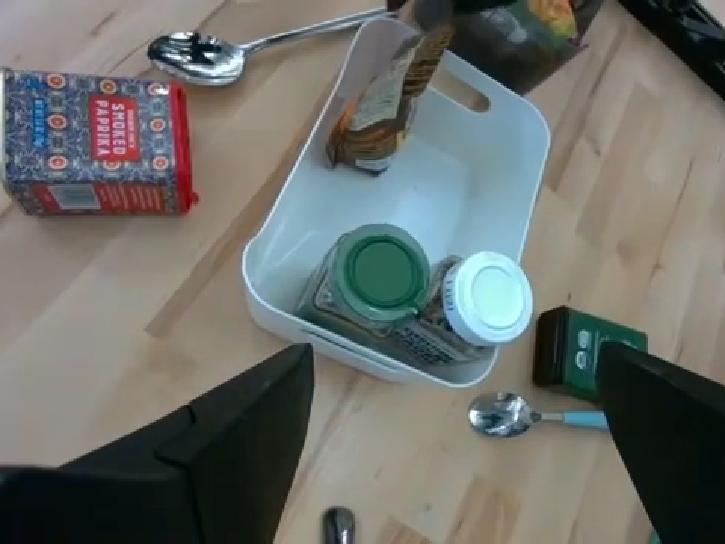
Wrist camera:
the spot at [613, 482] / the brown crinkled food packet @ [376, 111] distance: 315 mm
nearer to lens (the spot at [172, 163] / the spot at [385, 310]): The spot at [385, 310]
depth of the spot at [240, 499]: 74 mm
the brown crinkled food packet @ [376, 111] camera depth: 300 mm
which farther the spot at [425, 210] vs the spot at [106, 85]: The spot at [425, 210]
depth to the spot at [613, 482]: 345 mm
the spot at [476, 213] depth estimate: 363 mm
